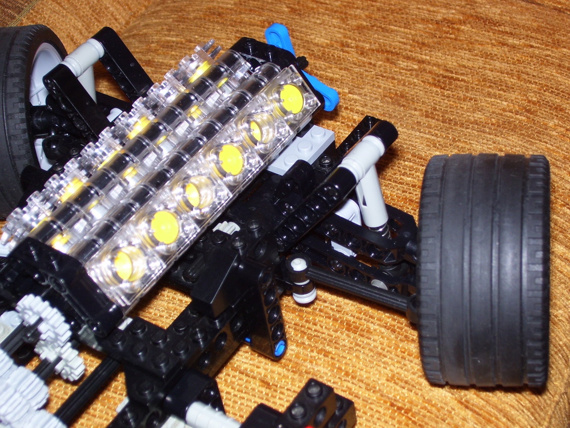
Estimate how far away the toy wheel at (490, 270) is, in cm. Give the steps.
Edges: (483, 153), (483, 386)
Actual size ≈ 6.9 cm
Apparent size = 386 - 153 = 233 px
Focal length ≈ 1150 px
Depth = focal length · actual size / apparent size = 1150 · 6.9 / 233 = 34.1 cm
